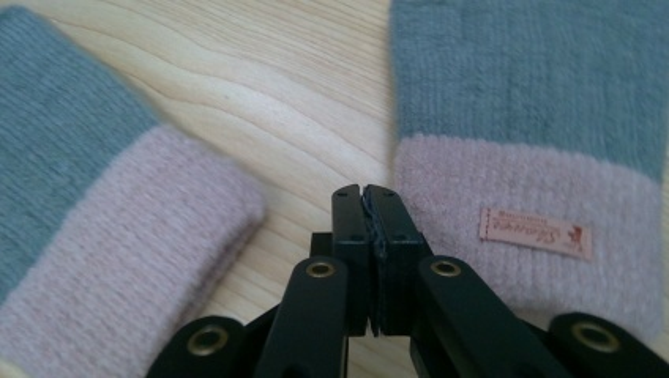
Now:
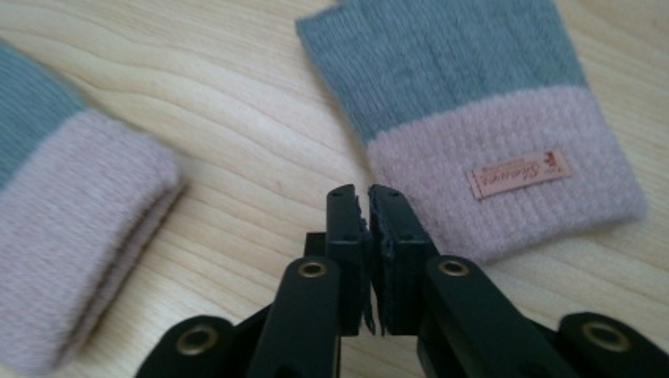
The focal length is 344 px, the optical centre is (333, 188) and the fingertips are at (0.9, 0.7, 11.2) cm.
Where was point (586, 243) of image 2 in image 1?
out of view
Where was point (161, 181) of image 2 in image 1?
[247, 215]
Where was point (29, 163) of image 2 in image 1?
[101, 180]
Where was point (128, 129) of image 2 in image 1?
[207, 151]
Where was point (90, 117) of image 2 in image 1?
[166, 133]
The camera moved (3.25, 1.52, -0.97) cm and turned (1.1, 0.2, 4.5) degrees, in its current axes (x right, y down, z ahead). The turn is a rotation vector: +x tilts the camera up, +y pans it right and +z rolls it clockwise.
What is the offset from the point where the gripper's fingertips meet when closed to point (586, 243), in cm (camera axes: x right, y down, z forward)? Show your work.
In image 1: out of view, so can't triangulate
Depth by eye ≈ 11.9 cm
Right of the camera = (x - centre x) · depth / focal length = (586 - 333) · 11.9 / 344 = 8.8 cm
Down from the camera = (y - centre y) · depth / focal length = (243 - 188) · 11.9 / 344 = 1.9 cm
Offset = (right, down, depth) - fingertips = (8.8, 1.9, 11.9) - (0.9, 0.7, 11.2) = (7.9, 1.2, 0.7) cm
If I closed now, would that point be between the fingertips? no
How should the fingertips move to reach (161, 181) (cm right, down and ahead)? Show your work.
In image 1: (247, 215)
Lens distortion: small
Corrected for the turn = (247, 215) rotated by (-1.1, -0.2, -4.5) degrees = (248, 228)
Shift in x = 248 - 161 = 87 px
Pixels from centre = 248 - 333 = -85 px
Depth = (focal length · move right - pixels from centre · move ahead) / shift = (344 · 3.25 - (-85) · (-0.97)) / 87 = (1118 - 82.45) / 87 = 1035.55 / 87 = 11.9 cm
Right of the camera = (x - centre x) · depth / focal length = (161 - 333) · 11.9 / 344 = -6.0 cm
Down from the camera = (y - centre y) · depth / focal length = (181 - 188) · 11.9 / 344 = -0.2 cm
Offset = (right, down, depth) - fingertips = (-6.0, -0.2, 11.9) - (0.9, 0.7, 11.2) = (-6.9, -0.9, 0.7) cm
If I closed now, would that point be between the fingertips? no
